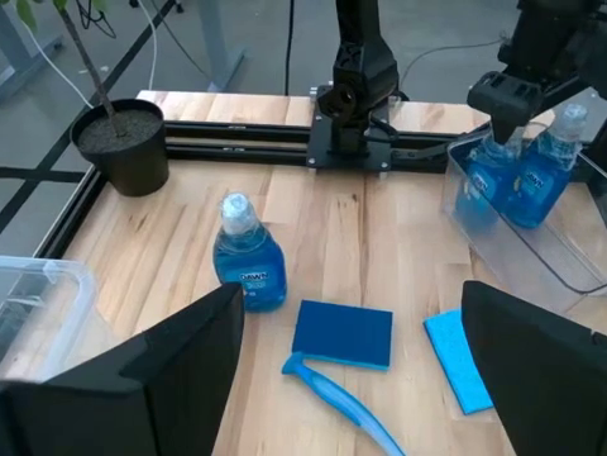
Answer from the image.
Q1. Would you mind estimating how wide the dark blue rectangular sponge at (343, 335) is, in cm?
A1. 6.2 cm

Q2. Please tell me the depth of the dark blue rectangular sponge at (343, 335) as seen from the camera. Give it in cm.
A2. 44.5 cm

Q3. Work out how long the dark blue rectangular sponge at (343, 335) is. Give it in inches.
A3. 4.0 in

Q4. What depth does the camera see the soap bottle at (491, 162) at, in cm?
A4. 48.0 cm

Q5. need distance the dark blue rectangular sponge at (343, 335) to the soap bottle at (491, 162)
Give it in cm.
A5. 26.4 cm

